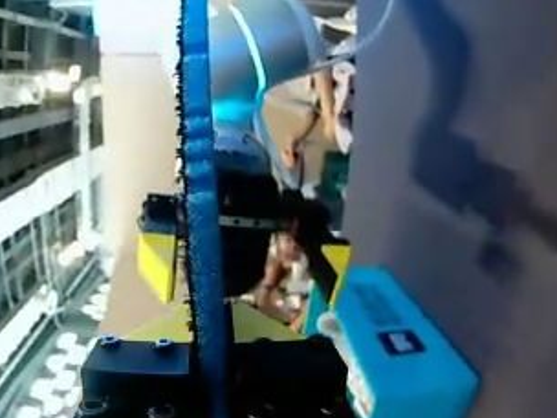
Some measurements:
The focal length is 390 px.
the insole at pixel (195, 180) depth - 0.3 ft
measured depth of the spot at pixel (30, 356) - 17.1 ft
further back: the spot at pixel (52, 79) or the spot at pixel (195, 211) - the spot at pixel (52, 79)
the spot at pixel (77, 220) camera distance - 21.8 ft
